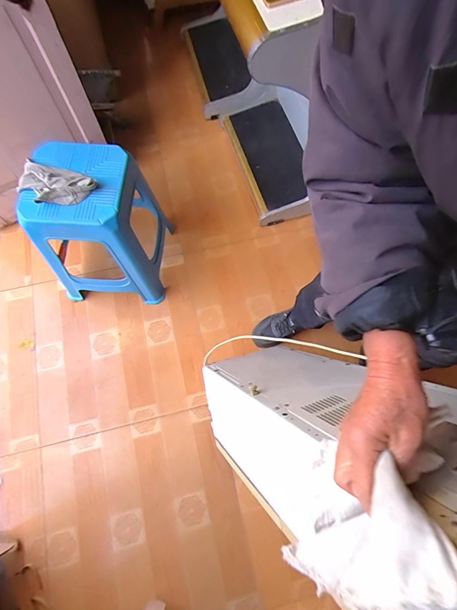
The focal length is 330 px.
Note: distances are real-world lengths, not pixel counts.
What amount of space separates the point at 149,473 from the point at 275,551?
1.505ft

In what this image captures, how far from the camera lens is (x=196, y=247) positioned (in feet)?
4.55

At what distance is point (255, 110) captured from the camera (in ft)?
5.18

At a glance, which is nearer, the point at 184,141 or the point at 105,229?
the point at 105,229

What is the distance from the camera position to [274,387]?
2.311 feet

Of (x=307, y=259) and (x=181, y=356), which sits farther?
(x=307, y=259)

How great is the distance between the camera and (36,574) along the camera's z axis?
0.96m

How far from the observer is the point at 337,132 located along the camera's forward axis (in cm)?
31.8

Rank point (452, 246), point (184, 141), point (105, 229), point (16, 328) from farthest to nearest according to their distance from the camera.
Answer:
point (184, 141) → point (16, 328) → point (105, 229) → point (452, 246)

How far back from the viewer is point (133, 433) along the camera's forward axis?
3.615 ft

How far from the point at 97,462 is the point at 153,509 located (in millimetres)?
237

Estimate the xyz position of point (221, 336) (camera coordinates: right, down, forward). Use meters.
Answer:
(-0.025, 0.119, 1.230)

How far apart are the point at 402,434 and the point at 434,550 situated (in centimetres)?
8.7

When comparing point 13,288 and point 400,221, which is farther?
point 13,288

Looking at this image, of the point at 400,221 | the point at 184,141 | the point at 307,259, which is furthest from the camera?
the point at 184,141

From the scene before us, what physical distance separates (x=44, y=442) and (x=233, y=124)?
1.54 m

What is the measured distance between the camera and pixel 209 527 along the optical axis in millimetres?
1024

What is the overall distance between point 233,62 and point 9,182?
50.15 inches

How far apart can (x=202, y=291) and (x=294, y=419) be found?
83.2 cm

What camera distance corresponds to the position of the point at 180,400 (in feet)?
3.76

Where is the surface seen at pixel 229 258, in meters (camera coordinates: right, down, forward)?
(0.003, -0.196, 1.369)

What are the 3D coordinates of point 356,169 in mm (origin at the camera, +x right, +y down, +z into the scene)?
(125, -133, 320)

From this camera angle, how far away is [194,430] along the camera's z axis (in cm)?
111.1
